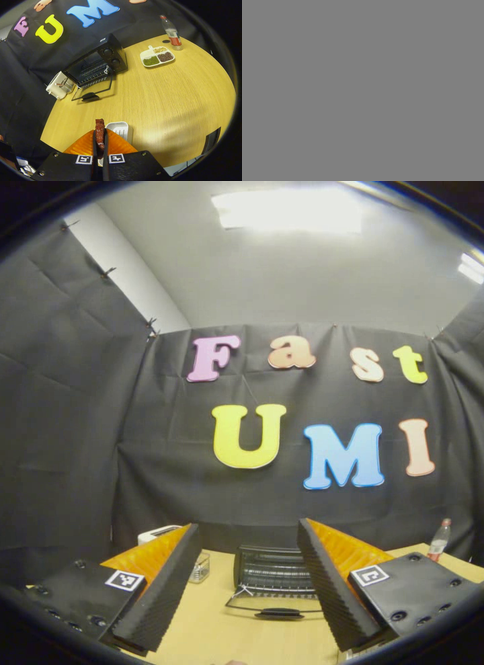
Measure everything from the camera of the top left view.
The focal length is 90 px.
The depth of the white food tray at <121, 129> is 0.248 metres.
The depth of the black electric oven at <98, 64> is 0.529 metres.
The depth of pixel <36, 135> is 0.621 metres.
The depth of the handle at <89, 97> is 0.390 metres.
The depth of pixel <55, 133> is 0.371 metres.
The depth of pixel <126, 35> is 0.553 metres.
